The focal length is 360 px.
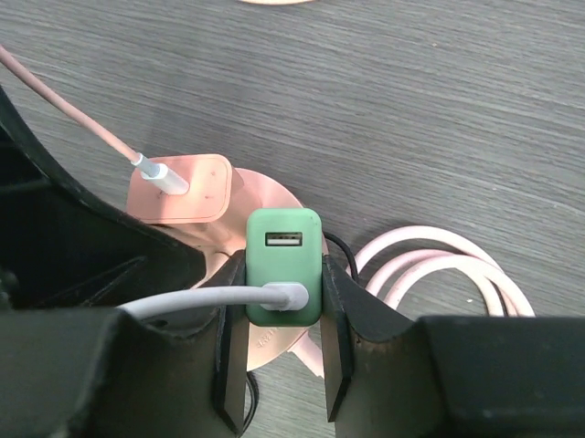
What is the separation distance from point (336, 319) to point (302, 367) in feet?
0.450

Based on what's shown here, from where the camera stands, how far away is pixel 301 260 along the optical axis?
117 mm

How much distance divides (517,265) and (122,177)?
237mm

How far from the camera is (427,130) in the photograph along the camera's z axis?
0.204 m

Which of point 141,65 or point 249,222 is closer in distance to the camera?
point 249,222

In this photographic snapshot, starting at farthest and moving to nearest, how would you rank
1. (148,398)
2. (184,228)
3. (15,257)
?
(184,228)
(15,257)
(148,398)

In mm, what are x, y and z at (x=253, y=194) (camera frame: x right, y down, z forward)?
(-17, -10, 155)

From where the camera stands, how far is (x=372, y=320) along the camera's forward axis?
0.077m

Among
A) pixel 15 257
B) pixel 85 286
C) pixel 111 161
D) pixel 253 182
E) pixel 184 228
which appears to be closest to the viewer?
pixel 15 257

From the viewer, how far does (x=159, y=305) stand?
71 millimetres

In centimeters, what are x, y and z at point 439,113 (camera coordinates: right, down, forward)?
(8.3, -6.0, 20.4)

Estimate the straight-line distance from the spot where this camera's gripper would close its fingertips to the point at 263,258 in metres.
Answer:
0.033

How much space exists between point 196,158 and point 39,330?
10.7cm

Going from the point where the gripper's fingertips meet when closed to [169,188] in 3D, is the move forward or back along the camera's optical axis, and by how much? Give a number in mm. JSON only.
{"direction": "back", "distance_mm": 24}

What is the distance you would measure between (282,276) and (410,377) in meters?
0.077

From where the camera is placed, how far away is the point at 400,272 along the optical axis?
201 mm

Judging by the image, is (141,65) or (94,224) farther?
(141,65)

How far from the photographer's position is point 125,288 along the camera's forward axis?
0.122m

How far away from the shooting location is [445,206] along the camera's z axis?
0.202 metres

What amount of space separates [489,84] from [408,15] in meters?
0.062

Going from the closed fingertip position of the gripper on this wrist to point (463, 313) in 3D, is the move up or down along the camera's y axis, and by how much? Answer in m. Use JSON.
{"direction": "down", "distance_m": 0.035}

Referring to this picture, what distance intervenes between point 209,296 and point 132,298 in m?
0.057

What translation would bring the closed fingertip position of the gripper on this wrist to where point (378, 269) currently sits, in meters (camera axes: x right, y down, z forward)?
(0.049, 0.010, 0.047)

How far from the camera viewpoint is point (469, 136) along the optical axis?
0.663 ft

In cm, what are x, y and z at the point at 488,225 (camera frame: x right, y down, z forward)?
(10.9, 0.4, 19.9)

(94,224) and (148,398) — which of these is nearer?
(148,398)

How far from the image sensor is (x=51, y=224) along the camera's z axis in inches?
3.66
